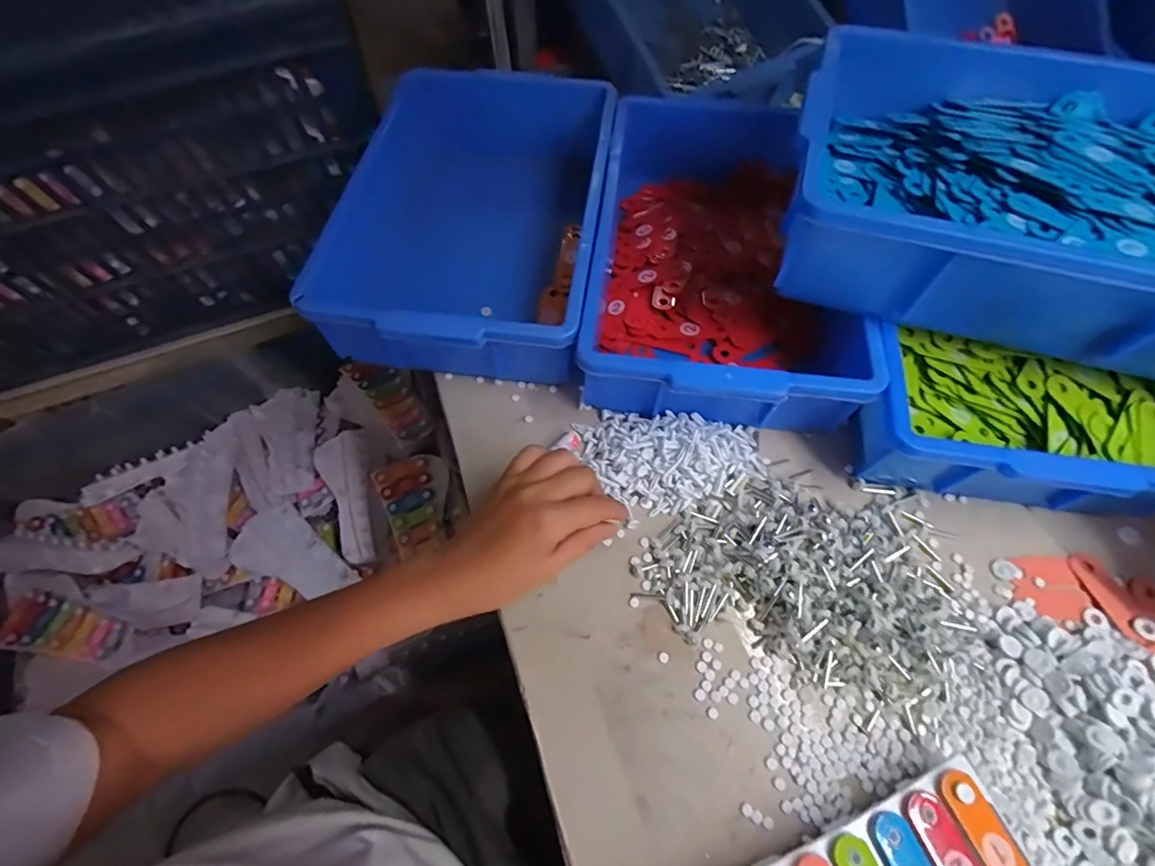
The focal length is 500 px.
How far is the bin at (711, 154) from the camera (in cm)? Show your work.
Edges: (732, 103), (732, 423)
Real size ≈ 32.4 cm
Apparent size = 423 - 103 = 320 px
Distance from the camera = focal length * real size / apparent size = 500 * 32.4 / 320 = 50.6 cm
